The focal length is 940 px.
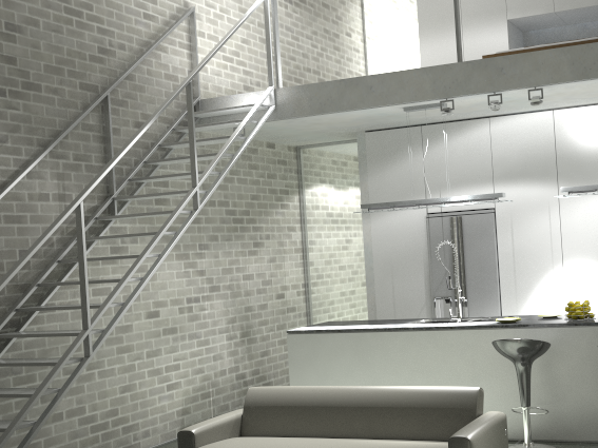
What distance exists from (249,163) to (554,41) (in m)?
4.67

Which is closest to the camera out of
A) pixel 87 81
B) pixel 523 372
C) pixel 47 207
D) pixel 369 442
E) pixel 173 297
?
pixel 369 442

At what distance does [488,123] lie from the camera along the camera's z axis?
971 centimetres

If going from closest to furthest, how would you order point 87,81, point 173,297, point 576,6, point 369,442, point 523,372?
point 369,442 → point 523,372 → point 87,81 → point 173,297 → point 576,6

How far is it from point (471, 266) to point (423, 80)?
2275 millimetres

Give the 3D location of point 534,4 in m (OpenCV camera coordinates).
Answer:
(2.95, -2.75, 11.61)

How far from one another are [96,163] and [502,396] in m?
3.98

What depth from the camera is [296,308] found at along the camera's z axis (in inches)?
441

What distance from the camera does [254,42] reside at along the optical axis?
35.4ft

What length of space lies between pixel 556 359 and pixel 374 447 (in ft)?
7.57

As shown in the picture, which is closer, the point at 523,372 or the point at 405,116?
the point at 523,372

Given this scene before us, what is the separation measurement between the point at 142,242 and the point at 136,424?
163 centimetres

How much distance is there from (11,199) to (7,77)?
94 centimetres

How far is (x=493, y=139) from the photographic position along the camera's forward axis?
9.69m

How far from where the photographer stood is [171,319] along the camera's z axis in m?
8.98

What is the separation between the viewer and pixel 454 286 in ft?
32.3

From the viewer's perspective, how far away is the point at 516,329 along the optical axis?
766 centimetres

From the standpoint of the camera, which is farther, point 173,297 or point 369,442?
point 173,297

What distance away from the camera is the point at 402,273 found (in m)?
10.2

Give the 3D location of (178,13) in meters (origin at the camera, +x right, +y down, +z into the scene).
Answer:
(-1.19, -2.09, 9.47)

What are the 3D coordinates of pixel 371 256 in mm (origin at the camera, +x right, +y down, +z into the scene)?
(809, 363, 10329)

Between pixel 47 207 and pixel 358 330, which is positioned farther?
pixel 358 330

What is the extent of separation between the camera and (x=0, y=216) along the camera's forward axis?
7.18 meters
